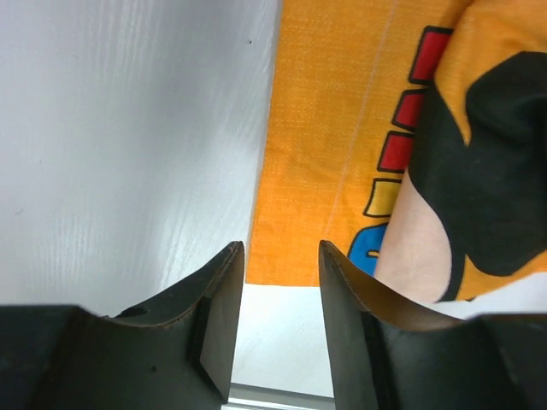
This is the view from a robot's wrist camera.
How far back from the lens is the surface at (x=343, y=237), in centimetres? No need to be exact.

22 centimetres

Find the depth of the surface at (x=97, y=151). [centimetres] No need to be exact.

18 centimetres

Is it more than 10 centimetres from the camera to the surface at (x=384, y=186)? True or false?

True

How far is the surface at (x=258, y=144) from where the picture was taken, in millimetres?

178 millimetres

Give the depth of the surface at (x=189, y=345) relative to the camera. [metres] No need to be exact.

0.07 metres

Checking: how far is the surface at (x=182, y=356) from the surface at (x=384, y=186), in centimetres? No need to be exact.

16 centimetres

